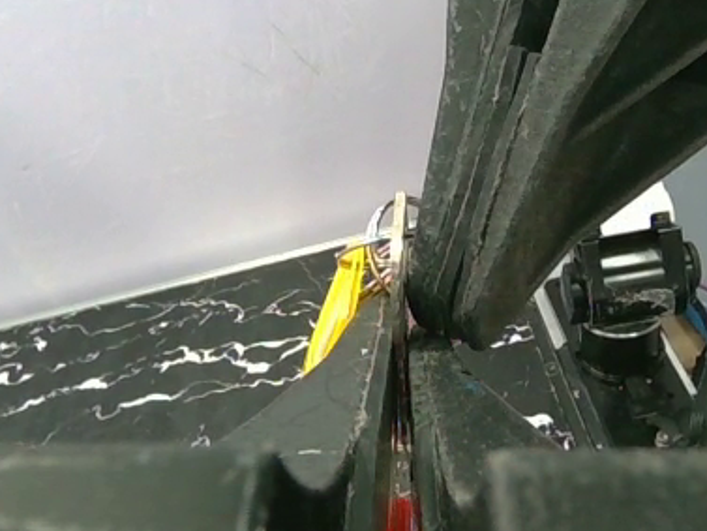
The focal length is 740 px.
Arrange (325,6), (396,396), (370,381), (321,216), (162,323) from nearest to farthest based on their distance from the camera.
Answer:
(370,381), (396,396), (325,6), (162,323), (321,216)

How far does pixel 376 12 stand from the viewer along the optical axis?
652 mm

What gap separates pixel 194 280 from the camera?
2.584 ft

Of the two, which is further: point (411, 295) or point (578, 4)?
point (411, 295)

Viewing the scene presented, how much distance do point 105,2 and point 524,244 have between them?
60.5 centimetres

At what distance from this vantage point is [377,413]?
0.303ft

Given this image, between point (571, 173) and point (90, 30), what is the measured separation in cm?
61.9

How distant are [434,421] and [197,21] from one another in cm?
62.2

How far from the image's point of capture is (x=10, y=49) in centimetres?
65.0

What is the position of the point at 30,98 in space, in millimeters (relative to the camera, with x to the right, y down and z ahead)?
(-292, -152, 682)

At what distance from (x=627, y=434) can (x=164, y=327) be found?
44.4 cm

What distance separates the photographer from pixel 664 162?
0.13 meters

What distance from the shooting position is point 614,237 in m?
0.48

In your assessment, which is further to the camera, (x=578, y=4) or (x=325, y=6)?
(x=325, y=6)

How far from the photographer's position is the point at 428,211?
12.2cm

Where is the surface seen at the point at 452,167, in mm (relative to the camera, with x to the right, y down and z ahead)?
(16, -16, 120)

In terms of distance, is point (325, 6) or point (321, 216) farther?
point (321, 216)

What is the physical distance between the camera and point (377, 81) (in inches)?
27.47

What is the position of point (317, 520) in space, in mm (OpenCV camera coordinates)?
(-2, 15, 44)

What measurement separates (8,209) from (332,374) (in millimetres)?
744

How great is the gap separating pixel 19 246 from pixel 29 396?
168 millimetres

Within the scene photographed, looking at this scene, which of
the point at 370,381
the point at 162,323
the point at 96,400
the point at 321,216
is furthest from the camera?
the point at 321,216

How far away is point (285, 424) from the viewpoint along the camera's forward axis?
86 mm
